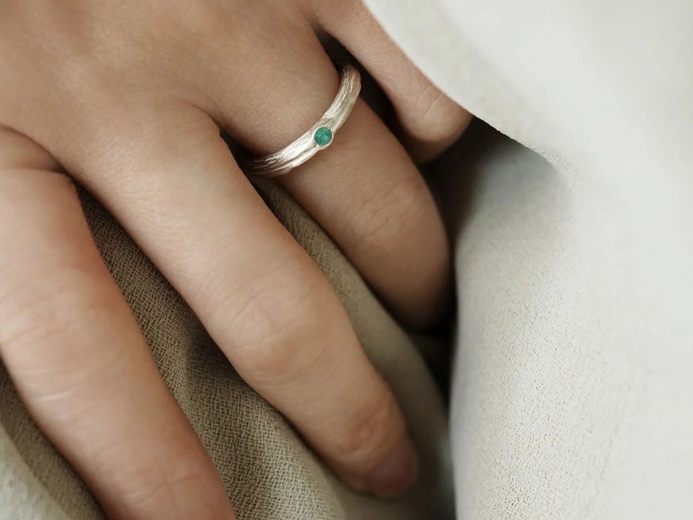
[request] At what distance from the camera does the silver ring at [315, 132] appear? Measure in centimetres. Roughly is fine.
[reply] It's roughly 18 cm from the lens.
